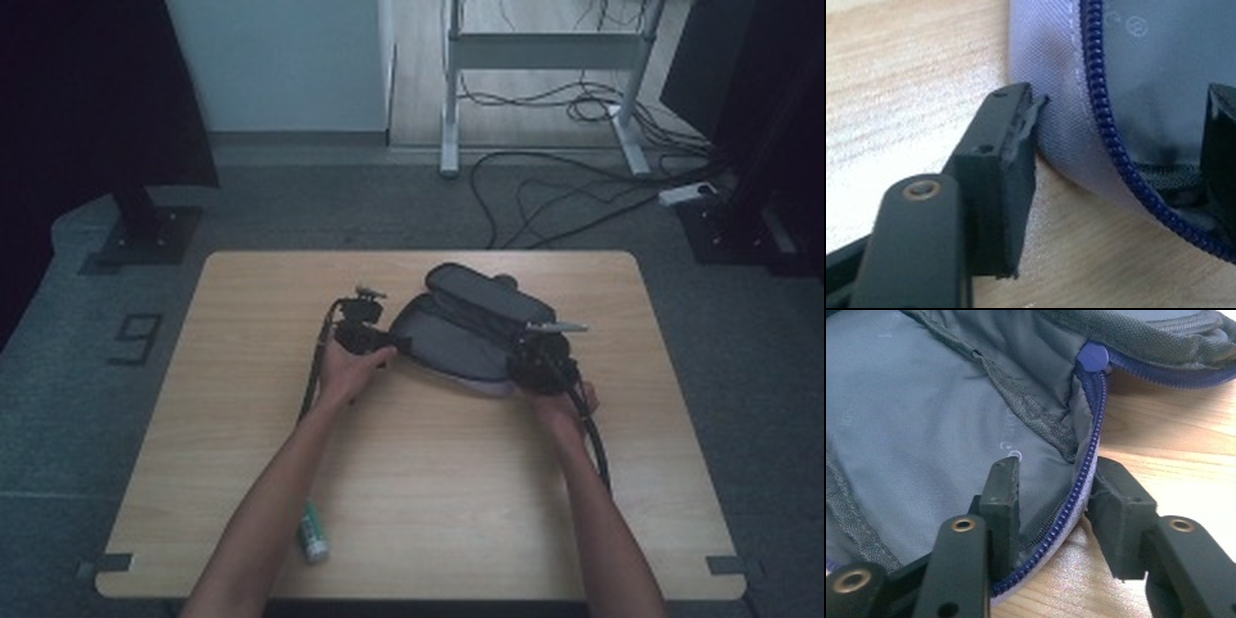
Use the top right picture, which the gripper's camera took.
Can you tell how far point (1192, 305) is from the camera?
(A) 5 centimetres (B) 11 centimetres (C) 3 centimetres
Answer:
B
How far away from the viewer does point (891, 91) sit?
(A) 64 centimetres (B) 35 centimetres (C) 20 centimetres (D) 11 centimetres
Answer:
D
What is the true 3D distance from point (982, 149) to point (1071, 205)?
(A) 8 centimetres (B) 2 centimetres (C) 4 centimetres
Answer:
C
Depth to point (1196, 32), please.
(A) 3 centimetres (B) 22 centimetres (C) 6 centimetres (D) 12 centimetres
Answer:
D
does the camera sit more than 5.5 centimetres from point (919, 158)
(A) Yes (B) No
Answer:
A
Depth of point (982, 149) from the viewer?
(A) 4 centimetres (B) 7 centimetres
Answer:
B
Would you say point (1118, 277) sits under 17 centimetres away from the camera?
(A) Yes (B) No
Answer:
A
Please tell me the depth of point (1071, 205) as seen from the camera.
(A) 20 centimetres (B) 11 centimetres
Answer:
B
